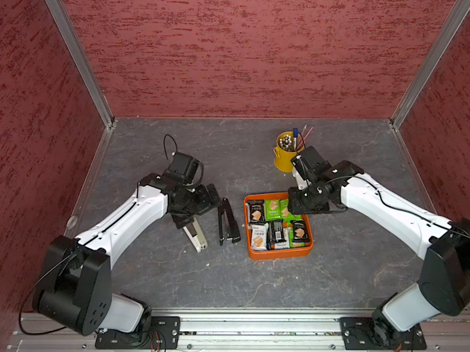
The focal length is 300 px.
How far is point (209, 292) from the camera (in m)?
0.819
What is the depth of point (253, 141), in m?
1.166
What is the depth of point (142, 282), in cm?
83.5
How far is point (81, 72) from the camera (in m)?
1.060
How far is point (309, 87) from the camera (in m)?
1.156
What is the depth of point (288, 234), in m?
0.909
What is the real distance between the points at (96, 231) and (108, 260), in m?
0.063
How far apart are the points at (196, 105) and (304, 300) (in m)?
0.798
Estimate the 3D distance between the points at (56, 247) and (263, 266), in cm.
57.6
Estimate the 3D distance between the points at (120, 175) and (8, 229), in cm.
36.9
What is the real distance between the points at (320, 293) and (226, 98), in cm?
75.4
